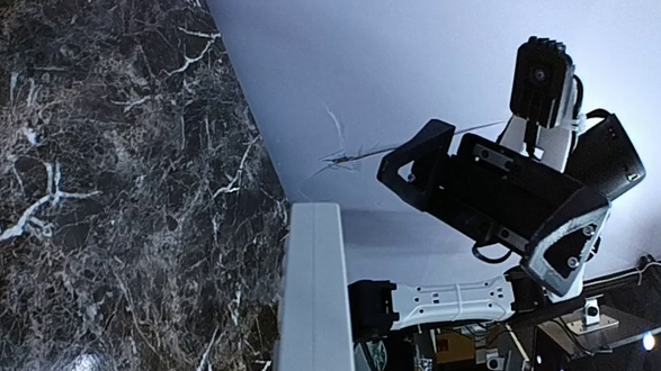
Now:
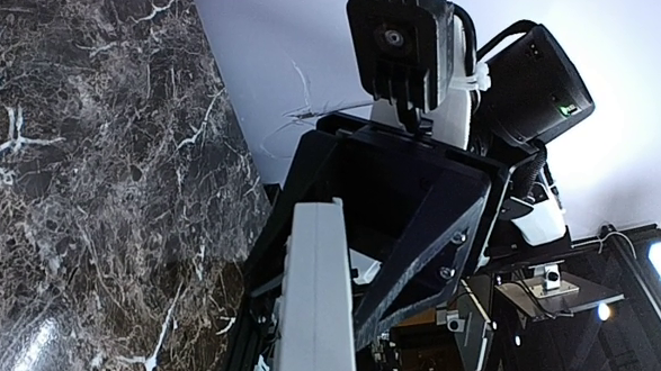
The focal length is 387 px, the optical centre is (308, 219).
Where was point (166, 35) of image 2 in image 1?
[199, 86]
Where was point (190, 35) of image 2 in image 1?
[224, 84]
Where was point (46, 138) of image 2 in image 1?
[83, 192]
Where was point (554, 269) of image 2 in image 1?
[593, 303]
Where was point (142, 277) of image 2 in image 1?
[177, 323]
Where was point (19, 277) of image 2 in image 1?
[58, 322]
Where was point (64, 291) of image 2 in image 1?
[101, 337]
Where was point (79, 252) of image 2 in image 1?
[116, 299]
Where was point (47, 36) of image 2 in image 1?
[82, 93]
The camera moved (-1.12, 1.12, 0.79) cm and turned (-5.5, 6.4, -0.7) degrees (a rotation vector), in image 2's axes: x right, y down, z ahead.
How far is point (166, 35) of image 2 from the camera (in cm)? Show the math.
Same point in image 1: (199, 86)
Lens distortion: too large to triangulate
Depth ≈ 41.5 cm
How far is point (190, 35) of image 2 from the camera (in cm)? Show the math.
Same point in image 1: (224, 84)
Lens distortion: too large to triangulate
Depth ≈ 48.1 cm
